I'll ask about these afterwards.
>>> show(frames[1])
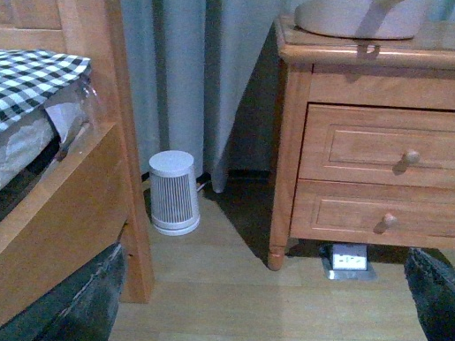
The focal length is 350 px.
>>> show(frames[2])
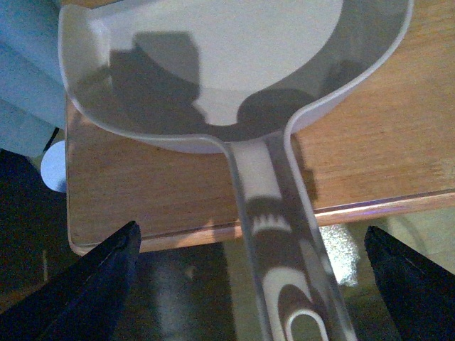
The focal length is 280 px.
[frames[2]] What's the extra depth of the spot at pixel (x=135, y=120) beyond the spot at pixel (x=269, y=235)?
approximately 0.095 m
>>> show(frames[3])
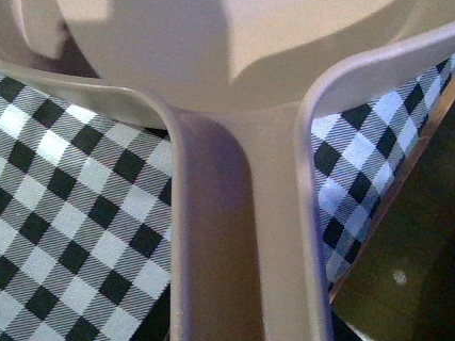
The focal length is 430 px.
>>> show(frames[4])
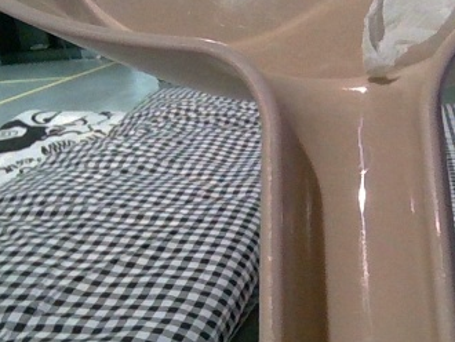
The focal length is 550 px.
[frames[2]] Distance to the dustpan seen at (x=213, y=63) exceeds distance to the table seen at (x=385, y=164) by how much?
approximately 0.030 m
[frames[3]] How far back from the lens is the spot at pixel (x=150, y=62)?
approximately 0.172 m
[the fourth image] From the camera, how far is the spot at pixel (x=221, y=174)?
approximately 0.951 m
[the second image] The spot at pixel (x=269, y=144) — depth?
approximately 0.144 m
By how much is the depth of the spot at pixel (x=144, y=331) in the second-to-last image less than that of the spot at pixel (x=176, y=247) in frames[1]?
0.821 m
